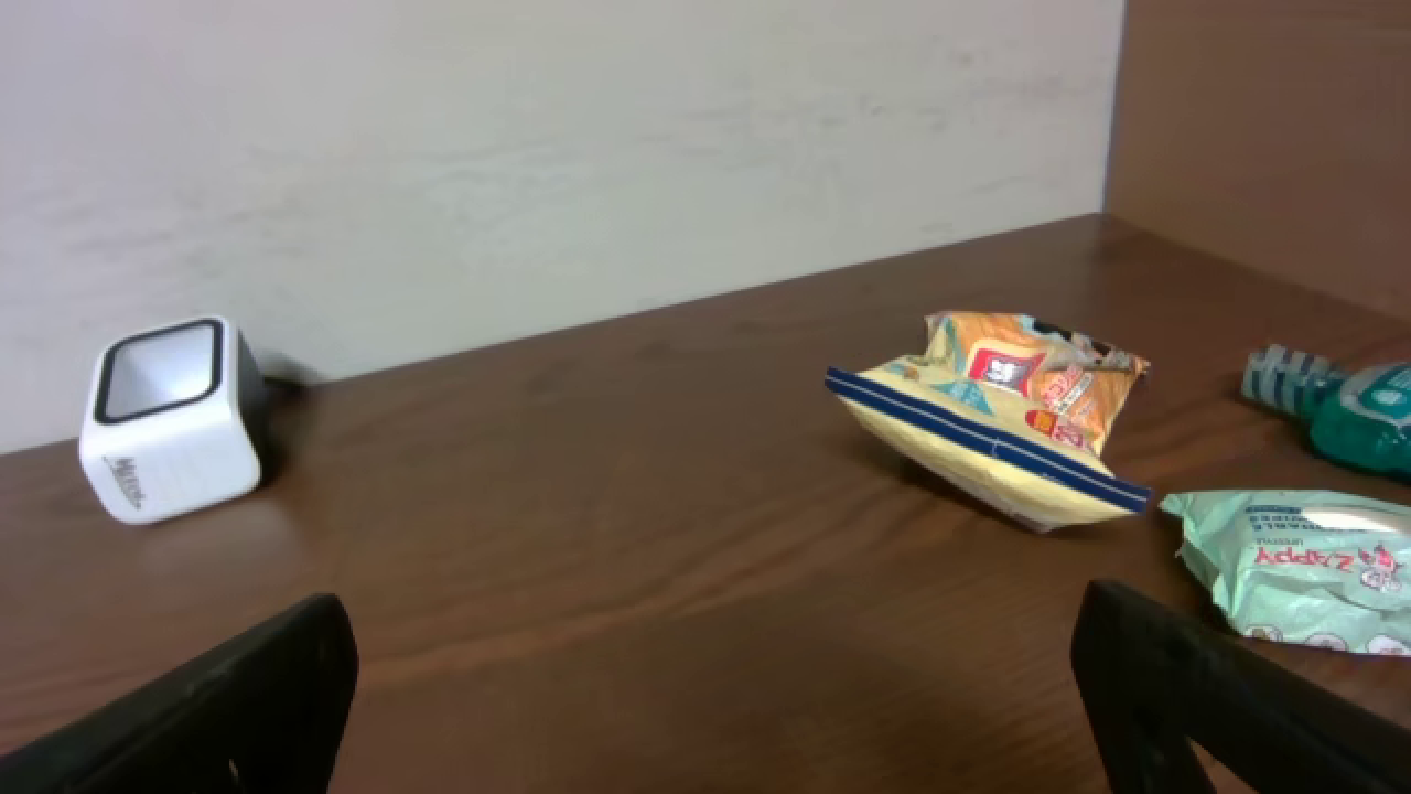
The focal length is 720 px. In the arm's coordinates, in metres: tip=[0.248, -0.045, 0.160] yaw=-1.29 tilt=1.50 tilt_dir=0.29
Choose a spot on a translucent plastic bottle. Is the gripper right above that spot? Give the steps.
Translucent plastic bottle: at (1350, 406)
Spot straight below the gripper: below the picture
Error right in the picture ≈ 0.295 m
Error up in the picture ≈ 0.233 m
Picture right, in the arm's axes = (cos(yaw), sin(yaw)) = (cos(-1.29), sin(-1.29)) = (0.277, -0.961)
Picture up, in the arm's axes = (-sin(yaw), cos(yaw)) = (0.961, 0.277)
Move = error right × picture right + error up × picture up = 0.295 × (0.277, -0.961) + 0.233 × (0.961, 0.277) = (0.306, -0.219) m
Target = tip + move = (0.248, -0.045) + (0.306, -0.219) = (0.554, -0.264) m
Distance to move = √(0.306² + (-0.219)²) = 0.376 m
Lined up (within 0.02 m)? 0.376 ≥ 0.02, so no
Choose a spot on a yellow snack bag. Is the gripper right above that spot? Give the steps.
Yellow snack bag: at (997, 406)
Spot straight below the gripper: below the picture
Error right in the picture ≈ 0.124 m
Error up in the picture ≈ 0.227 m
Picture right, in the arm's axes = (cos(yaw), sin(yaw)) = (cos(-1.29), sin(-1.29)) = (0.277, -0.961)
Picture up, in the arm's axes = (-sin(yaw), cos(yaw)) = (0.961, 0.277)
Move = error right × picture right + error up × picture up = 0.124 × (0.277, -0.961) + 0.227 × (0.961, 0.277) = (0.252, -0.056) m
Target = tip + move = (0.248, -0.045) + (0.252, -0.056) = (0.500, -0.101) m
Distance to move = √(0.252² + (-0.056)²) = 0.258 m
Lined up (within 0.02 m)? 0.258 ≥ 0.02, so no
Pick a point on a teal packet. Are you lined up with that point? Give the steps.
Teal packet: at (1295, 554)
Spot straight below the gripper: below the picture
Error right in the picture ≈ 0.205 m
Error up in the picture ≈ 0.141 m
Picture right, in the arm's axes = (cos(yaw), sin(yaw)) = (cos(-1.29), sin(-1.29)) = (0.277, -0.961)
Picture up, in the arm's axes = (-sin(yaw), cos(yaw)) = (0.961, 0.277)
Move = error right × picture right + error up × picture up = 0.205 × (0.277, -0.961) + 0.141 × (0.961, 0.277) = (0.192, -0.158) m
Target = tip + move = (0.248, -0.045) + (0.192, -0.158) = (0.440, -0.203) m
Distance to move = √(0.192² + (-0.158)²) = 0.249 m
Lined up (within 0.02 m)? 0.249 ≥ 0.02, so no
